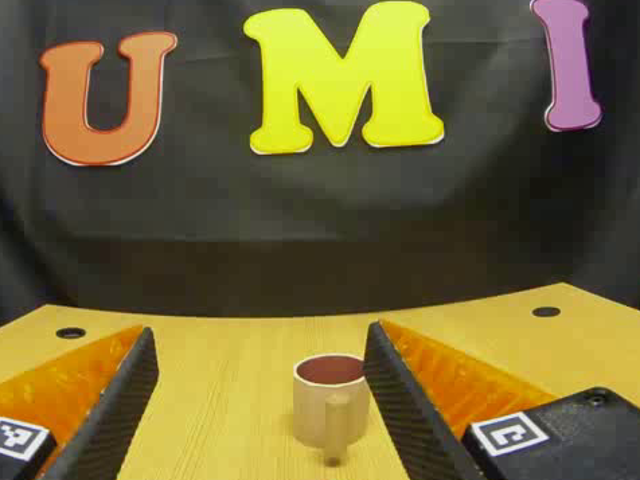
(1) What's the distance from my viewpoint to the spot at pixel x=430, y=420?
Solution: It's roughly 93 millimeters from the lens.
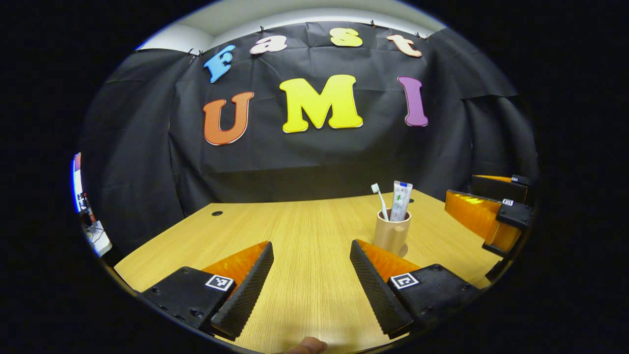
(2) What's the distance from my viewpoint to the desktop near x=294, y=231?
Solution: It's roughly 348 millimeters from the lens.
